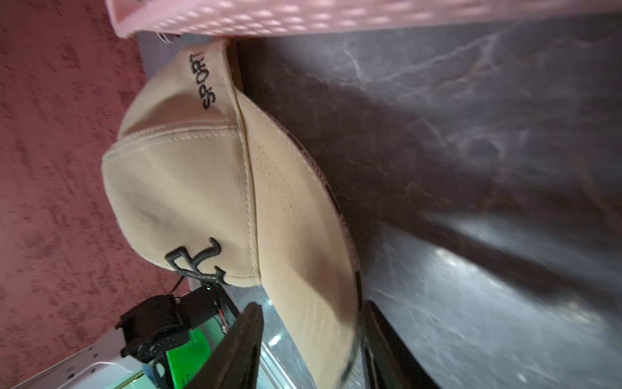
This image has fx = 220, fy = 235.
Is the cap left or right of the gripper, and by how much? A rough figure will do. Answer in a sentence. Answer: The side offset from the fingertips to the cap works out to 6 centimeters to the left.
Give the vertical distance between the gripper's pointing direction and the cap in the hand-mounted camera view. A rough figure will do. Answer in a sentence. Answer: In the wrist camera image, the vertical offset of the cap from the gripper's pointing line is 2 centimeters up.
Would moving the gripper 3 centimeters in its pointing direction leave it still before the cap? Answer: yes
